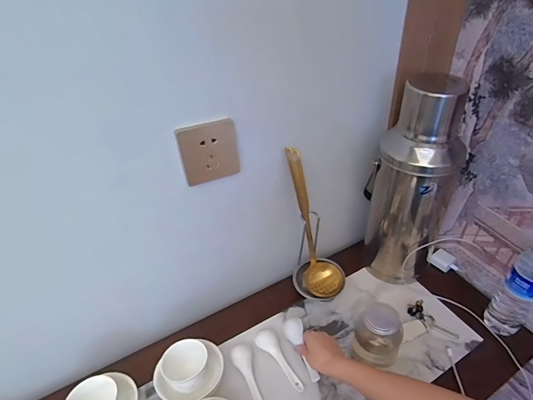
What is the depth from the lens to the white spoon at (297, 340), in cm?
63.1
